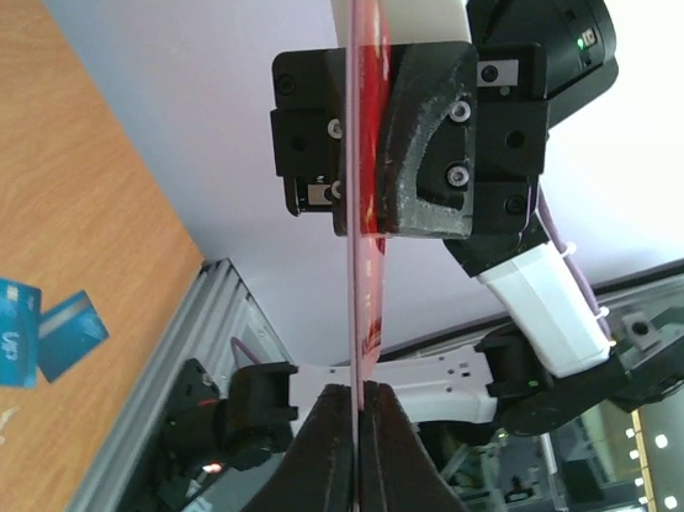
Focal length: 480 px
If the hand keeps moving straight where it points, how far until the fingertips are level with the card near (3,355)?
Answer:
215 mm more.
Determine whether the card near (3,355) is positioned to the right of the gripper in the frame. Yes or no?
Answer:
No.
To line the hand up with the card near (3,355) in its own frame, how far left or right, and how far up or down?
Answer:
Go 273 mm to the left and 169 mm down.
